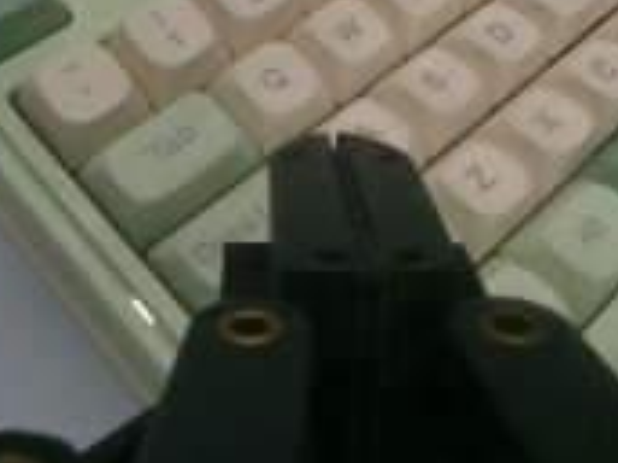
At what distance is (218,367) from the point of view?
6.4cm

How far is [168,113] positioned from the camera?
5.25 inches

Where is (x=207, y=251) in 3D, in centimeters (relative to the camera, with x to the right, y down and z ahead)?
(-1.6, 0.3, 12.4)

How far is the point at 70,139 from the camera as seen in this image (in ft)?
0.424

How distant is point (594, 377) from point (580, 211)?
0.080 metres

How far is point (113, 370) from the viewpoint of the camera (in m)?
0.144

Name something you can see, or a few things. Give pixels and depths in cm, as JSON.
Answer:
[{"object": "tab key", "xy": [175, 157], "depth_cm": 12.9}]

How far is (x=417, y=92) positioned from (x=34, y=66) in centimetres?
7.0

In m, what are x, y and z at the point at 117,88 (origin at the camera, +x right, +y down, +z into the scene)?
(-0.033, -0.025, 0.131)

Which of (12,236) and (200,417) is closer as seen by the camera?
(200,417)

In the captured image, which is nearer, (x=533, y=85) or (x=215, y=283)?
(x=215, y=283)

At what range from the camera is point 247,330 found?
0.231 ft

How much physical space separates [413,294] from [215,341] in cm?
2.0

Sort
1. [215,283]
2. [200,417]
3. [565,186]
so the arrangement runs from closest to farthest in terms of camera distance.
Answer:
[200,417] → [215,283] → [565,186]

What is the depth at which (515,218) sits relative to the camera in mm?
137

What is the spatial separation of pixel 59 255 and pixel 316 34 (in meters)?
0.062

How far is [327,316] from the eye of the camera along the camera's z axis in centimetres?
7.6

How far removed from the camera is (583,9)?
6.27 inches
